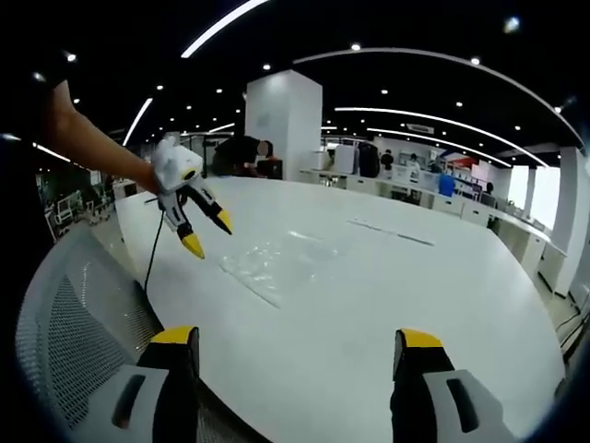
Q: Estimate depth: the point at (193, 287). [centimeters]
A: 28.2 centimeters
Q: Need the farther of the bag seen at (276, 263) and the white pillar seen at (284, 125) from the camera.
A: the white pillar
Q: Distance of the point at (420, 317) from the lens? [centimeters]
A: 23.1 centimeters
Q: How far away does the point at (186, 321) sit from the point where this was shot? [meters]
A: 0.215 meters
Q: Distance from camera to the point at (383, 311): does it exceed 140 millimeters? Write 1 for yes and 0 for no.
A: 1
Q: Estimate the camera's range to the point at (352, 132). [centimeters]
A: 494.1 centimeters
